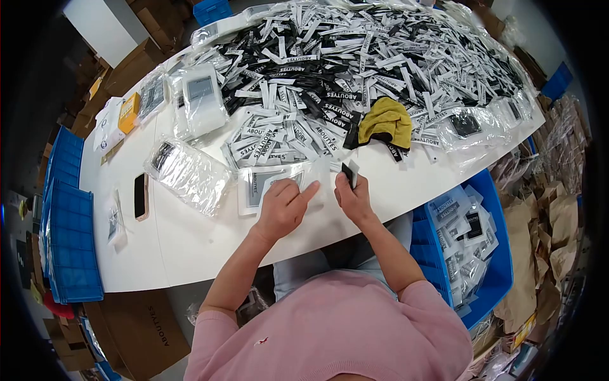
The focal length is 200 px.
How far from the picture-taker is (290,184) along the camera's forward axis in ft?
1.077

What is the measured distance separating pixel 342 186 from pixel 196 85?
23.00 inches

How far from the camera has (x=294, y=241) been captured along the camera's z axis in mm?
457

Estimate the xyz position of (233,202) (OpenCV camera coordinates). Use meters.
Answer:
(-0.176, 0.033, 0.484)

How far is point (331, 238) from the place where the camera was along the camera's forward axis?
1.438 feet

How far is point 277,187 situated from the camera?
0.326m

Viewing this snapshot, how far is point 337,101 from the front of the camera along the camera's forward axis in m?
0.511

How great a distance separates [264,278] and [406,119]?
0.717 metres

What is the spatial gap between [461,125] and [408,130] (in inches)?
7.71

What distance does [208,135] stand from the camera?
547mm

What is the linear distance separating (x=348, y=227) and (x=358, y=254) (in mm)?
220

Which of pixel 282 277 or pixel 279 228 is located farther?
pixel 282 277

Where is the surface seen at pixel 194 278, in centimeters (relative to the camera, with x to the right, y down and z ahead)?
(-30.7, 25.5, 45.6)

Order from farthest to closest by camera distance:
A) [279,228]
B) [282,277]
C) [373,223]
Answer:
1. [282,277]
2. [373,223]
3. [279,228]

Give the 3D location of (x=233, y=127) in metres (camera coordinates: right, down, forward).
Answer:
(-0.204, -0.187, 0.545)

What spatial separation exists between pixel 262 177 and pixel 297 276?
29.0cm

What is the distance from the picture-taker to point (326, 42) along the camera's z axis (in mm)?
559

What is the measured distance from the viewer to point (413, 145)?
0.471 meters

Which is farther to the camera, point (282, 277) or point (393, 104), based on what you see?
point (282, 277)

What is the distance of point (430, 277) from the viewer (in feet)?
1.900

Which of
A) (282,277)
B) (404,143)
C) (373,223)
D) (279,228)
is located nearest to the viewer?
(279,228)

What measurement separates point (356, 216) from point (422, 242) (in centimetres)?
47.3
